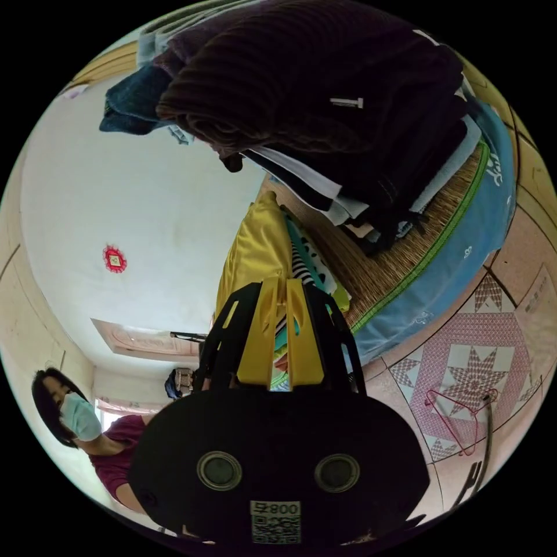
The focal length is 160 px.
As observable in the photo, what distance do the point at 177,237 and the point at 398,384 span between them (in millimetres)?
2028

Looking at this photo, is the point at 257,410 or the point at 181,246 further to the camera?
the point at 181,246

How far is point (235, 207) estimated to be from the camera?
128.4 centimetres

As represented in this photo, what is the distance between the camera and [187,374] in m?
2.733

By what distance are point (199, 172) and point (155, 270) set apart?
1.098 m

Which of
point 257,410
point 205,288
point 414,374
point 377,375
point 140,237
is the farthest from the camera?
point 205,288

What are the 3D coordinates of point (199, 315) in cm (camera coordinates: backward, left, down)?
(-214.7, 116.4, 47.8)

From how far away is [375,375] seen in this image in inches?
34.31

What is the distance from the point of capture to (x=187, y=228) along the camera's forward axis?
1263mm

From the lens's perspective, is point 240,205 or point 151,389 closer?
point 240,205

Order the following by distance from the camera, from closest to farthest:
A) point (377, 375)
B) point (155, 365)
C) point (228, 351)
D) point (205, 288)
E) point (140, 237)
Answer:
point (228, 351)
point (377, 375)
point (140, 237)
point (205, 288)
point (155, 365)

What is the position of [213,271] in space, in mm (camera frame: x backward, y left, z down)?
(-1705, 739, -118)

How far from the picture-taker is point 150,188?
2.911 feet

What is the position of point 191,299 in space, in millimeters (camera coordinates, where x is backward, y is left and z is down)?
(-1876, 1135, 209)

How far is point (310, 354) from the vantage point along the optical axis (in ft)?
0.224

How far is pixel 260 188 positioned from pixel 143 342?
280.1 cm

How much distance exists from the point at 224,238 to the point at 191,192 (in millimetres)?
533

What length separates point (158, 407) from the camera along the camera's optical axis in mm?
2290

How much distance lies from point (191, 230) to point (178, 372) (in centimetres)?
288.9

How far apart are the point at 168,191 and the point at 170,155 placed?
28.6 centimetres

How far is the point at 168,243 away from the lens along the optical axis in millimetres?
1287

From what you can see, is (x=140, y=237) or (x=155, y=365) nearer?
(x=140, y=237)

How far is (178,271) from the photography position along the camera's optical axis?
154.2 cm
